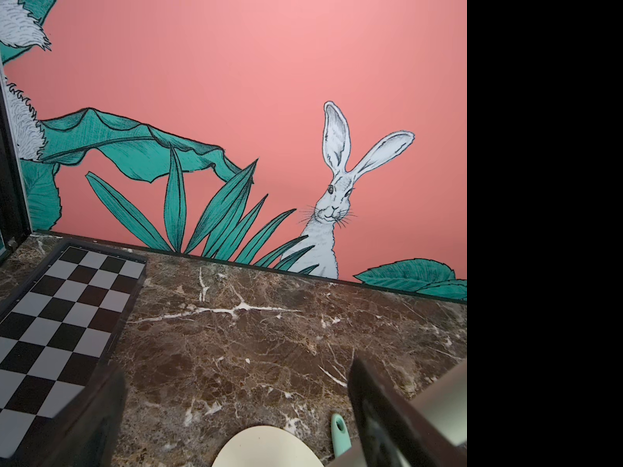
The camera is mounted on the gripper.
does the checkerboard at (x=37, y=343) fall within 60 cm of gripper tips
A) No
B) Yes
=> B
